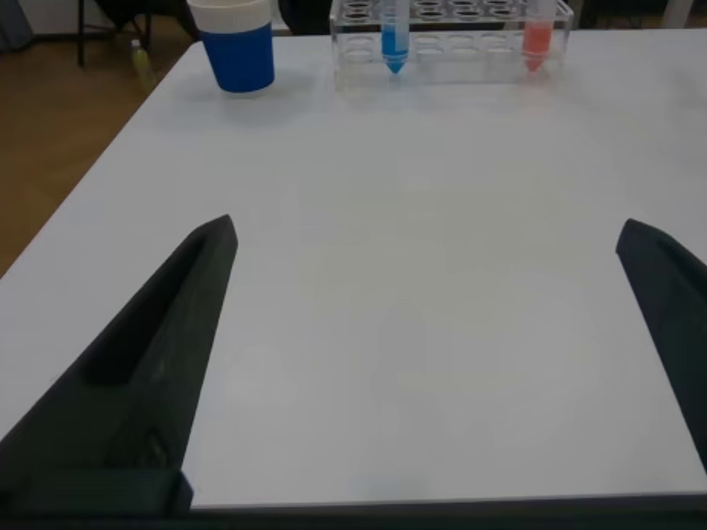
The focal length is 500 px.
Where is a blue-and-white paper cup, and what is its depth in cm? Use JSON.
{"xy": [229, 8], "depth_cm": 43.5}
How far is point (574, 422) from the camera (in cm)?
23.7
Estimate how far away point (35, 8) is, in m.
2.649
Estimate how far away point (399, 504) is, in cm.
21.1
